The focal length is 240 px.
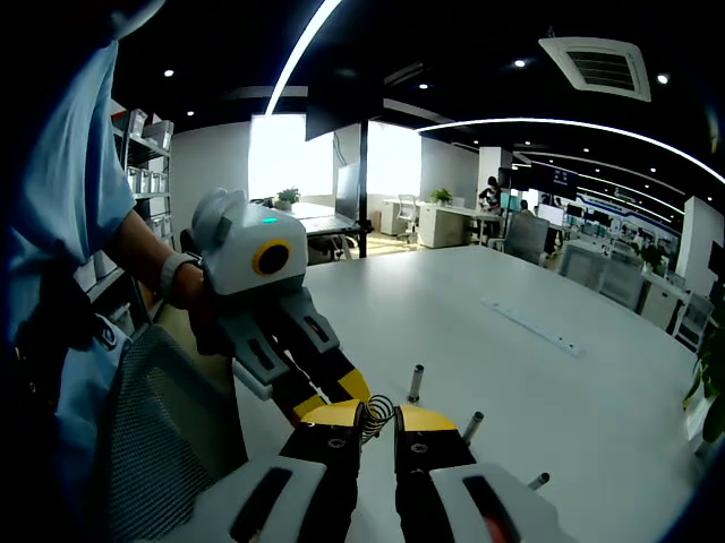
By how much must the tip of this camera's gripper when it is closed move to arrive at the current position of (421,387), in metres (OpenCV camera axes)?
(0.066, 0.081, 0.197)

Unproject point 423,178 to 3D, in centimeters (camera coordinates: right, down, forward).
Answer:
(113.3, -252.7, 500.5)

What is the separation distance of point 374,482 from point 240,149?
465.3 centimetres

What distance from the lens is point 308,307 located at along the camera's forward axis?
0.604 feet

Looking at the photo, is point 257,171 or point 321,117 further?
point 257,171

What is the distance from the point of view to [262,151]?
11.224 feet

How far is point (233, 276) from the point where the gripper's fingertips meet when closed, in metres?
0.114

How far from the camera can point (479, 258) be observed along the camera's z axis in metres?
0.957

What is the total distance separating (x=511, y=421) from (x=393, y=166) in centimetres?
521.7

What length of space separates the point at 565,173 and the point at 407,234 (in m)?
3.362

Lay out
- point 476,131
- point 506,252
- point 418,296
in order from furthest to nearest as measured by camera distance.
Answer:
point 476,131
point 506,252
point 418,296

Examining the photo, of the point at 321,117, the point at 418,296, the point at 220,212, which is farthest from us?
the point at 321,117

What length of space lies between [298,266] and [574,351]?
550mm

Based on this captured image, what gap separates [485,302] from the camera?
0.580 m

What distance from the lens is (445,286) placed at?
0.661 m

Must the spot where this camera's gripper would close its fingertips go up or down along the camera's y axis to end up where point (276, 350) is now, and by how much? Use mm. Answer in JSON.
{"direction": "up", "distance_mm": 20}

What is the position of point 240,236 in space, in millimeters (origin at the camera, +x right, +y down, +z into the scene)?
(-78, -30, 124)

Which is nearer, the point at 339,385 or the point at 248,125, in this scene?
the point at 339,385

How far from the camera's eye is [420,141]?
15.279 feet

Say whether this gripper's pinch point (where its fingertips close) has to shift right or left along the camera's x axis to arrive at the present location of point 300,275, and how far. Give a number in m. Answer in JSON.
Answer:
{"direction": "left", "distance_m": 0.059}

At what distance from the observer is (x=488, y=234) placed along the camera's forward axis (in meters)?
3.735

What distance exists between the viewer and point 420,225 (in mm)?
4206

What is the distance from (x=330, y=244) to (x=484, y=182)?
3989 millimetres

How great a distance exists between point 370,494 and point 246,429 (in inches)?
6.62

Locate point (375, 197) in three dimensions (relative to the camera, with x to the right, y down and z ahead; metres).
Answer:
(0.042, -1.907, 4.772)

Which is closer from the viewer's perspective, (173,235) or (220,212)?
(220,212)

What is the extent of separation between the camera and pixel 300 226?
150 millimetres
